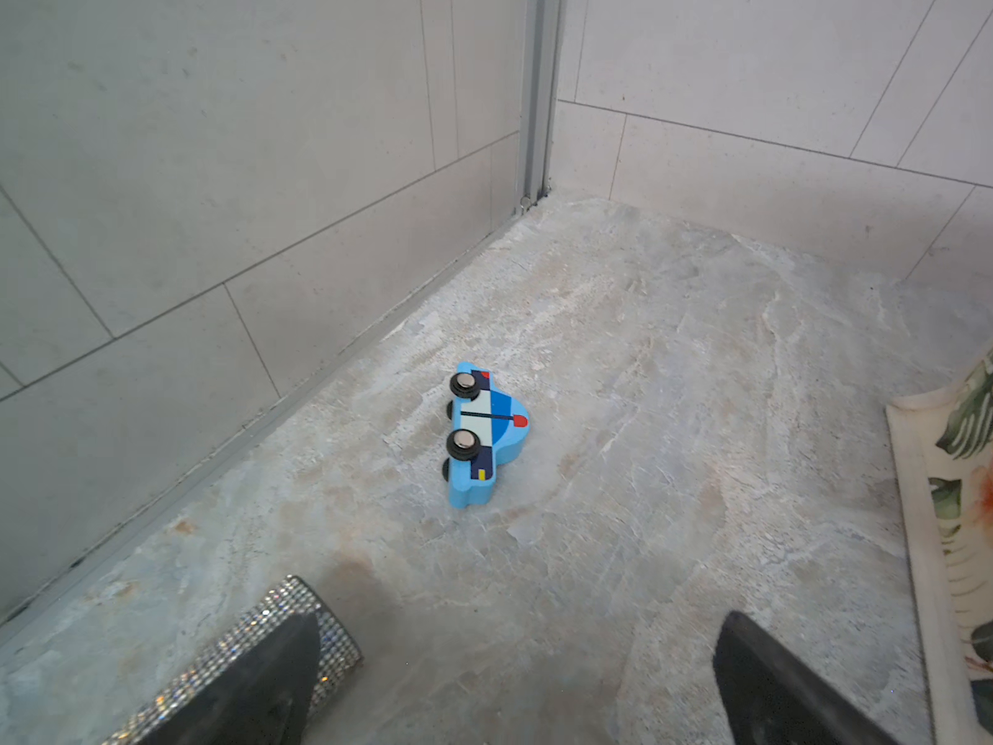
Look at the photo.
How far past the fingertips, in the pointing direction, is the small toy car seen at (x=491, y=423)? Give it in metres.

0.12 m

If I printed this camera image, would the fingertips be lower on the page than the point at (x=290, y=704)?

no

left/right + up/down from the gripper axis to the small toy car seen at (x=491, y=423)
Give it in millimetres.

left 14 mm, down 23 mm

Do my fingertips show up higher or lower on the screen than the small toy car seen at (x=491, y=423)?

lower

